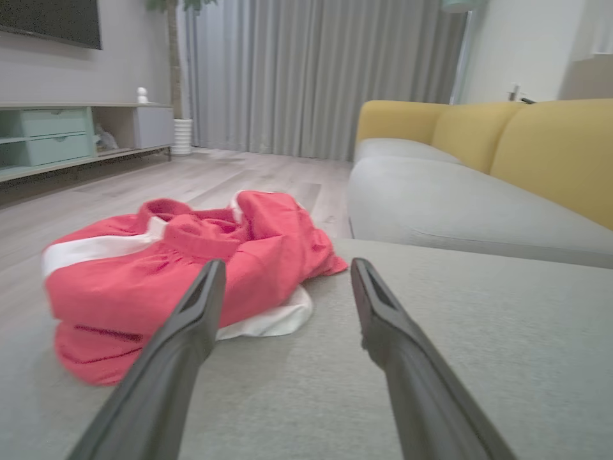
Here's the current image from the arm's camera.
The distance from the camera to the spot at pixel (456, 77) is 11 feet.
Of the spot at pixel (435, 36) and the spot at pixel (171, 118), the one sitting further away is the spot at pixel (435, 36).
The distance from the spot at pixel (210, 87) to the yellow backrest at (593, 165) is 12 feet.
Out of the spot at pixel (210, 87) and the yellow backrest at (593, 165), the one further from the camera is the spot at pixel (210, 87).
